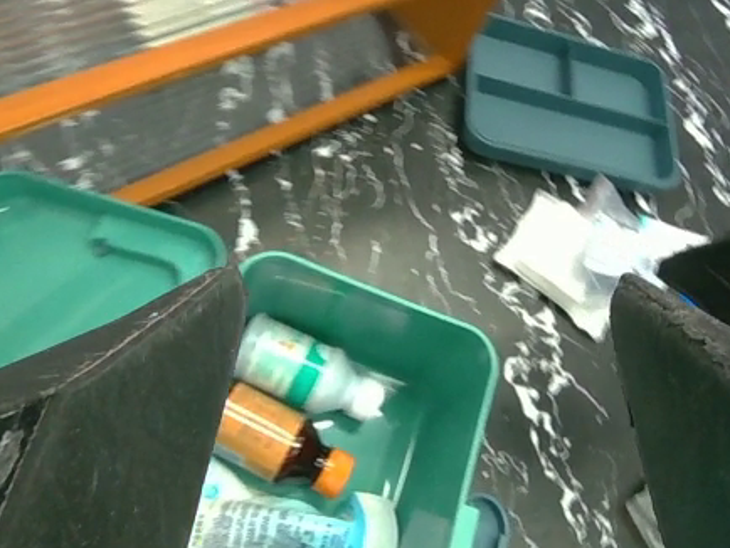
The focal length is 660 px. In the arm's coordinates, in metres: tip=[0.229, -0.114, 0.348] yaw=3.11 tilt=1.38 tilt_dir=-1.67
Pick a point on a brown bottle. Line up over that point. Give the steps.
Brown bottle: at (266, 437)
Where the gripper would land: (275, 453)
Offset right in the picture ≈ -0.006 m
Offset up in the picture ≈ 0.009 m
Picture right, in the arm's axes = (cos(yaw), sin(yaw)) = (cos(3.11), sin(3.11)) = (-1.000, 0.032)
Picture up, in the arm's axes = (-sin(yaw), cos(yaw)) = (-0.032, -1.000)
Move = offset right × picture right + offset up × picture up = -0.006 × (-1.000, 0.032) + 0.009 × (-0.032, -1.000) = (0.006, -0.009) m
New position = tip + move = (0.229, -0.114) + (0.006, -0.009) = (0.235, -0.123) m
Distance to move = √(0.006² + (-0.009)²) = 0.011 m
Lined up already (within 0.02 m)? 0.011 < 0.02, so yes
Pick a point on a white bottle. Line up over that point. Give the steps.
White bottle: at (312, 375)
Where the gripper would land: (275, 453)
Offset right in the picture ≈ 0.017 m
Offset up in the picture ≈ 0.049 m
Picture right, in the arm's axes = (cos(yaw), sin(yaw)) = (cos(3.11), sin(3.11)) = (-1.000, 0.032)
Picture up, in the arm's axes = (-sin(yaw), cos(yaw)) = (-0.032, -1.000)
Move = offset right × picture right + offset up × picture up = 0.017 × (-1.000, 0.032) + 0.049 × (-0.032, -1.000) = (-0.019, -0.048) m
New position = tip + move = (0.229, -0.114) + (-0.019, -0.048) = (0.210, -0.162) m
Distance to move = √((-0.019)² + (-0.048)²) = 0.052 m
Lined up already (within 0.02 m)? 0.052 ≥ 0.02, so no
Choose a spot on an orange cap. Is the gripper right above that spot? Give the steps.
Orange cap: at (337, 471)
Where the gripper would land: (275, 453)
Offset right in the picture ≈ 0.039 m
Offset up in the picture ≈ -0.008 m
Picture right, in the arm's axes = (cos(yaw), sin(yaw)) = (cos(3.11), sin(3.11)) = (-1.000, 0.032)
Picture up, in the arm's axes = (-sin(yaw), cos(yaw)) = (-0.032, -1.000)
Move = offset right × picture right + offset up × picture up = 0.039 × (-1.000, 0.032) + (-0.008) × (-0.032, -1.000) = (-0.039, 0.009) m
New position = tip + move = (0.229, -0.114) + (-0.039, 0.009) = (0.190, -0.105) m
Distance to move = √((-0.039)² + 0.009²) = 0.040 m
Lined up (within 0.02 m)? 0.040 ≥ 0.02, so no
